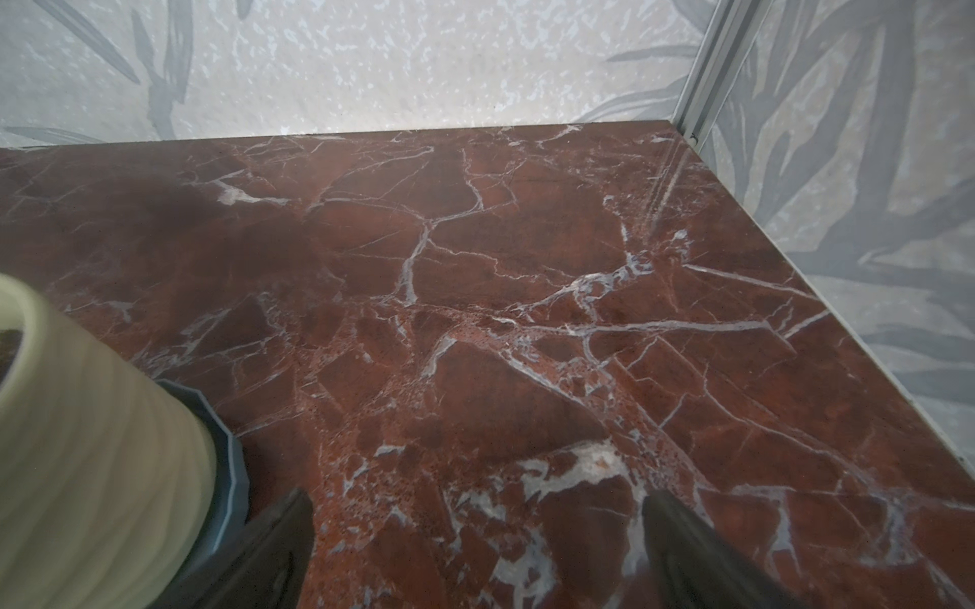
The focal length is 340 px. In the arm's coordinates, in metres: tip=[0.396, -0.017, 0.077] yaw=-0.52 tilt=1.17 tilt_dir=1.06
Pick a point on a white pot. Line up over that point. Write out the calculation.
White pot: pixel (106, 451)
Going straight down, the gripper lands at: (480, 544)
Gap right in the image: about -0.112 m
Gap up in the image: about 0.012 m
Image right, in the arm's axes = (cos(yaw), sin(yaw)) = (cos(-0.52), sin(-0.52)) = (0.868, -0.497)
Image up, in the arm's axes = (-sin(yaw), cos(yaw)) = (0.497, 0.868)
Move = gap right * image right + gap up * image up = -0.112 * (0.868, -0.497) + 0.012 * (0.497, 0.868) = (-0.091, 0.066) m
New position = tip + move = (0.396, -0.017) + (-0.091, 0.066) = (0.305, 0.049) m
Length of the move = sqrt((-0.091)^2 + 0.066^2) = 0.112 m
Lined up before the move (within 0.02 m)? 0.112 >= 0.02, so no
